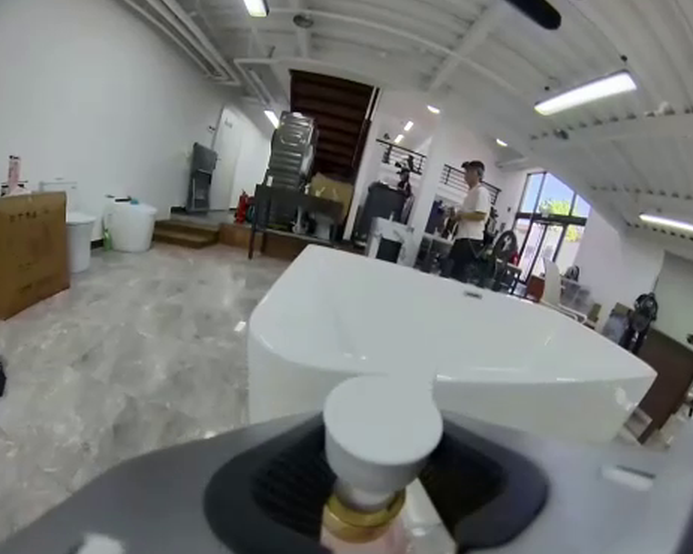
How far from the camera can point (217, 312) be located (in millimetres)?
1286

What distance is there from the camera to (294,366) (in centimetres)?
21.0

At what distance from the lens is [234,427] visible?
23.96 inches

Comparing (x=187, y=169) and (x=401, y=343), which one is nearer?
(x=401, y=343)

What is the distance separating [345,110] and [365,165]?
3.843 feet

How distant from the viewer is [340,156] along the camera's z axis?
13.756ft

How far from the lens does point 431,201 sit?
2.876 metres

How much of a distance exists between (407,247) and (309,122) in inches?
86.67

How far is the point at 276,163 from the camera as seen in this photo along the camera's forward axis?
9.629ft

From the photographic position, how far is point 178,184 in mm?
2989

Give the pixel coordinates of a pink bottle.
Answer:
[368, 467]

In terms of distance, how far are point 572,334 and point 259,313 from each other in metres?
1.398

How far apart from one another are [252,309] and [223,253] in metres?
1.456

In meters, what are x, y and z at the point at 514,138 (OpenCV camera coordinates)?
(2.513, -2.254, 2.713)

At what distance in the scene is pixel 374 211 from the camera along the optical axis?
321.0 cm

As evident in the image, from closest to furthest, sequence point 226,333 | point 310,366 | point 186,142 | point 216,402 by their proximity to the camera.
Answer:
point 310,366, point 216,402, point 226,333, point 186,142

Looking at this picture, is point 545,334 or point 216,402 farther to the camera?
point 545,334

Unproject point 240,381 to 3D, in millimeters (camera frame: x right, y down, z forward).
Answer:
(-437, 407, 814)
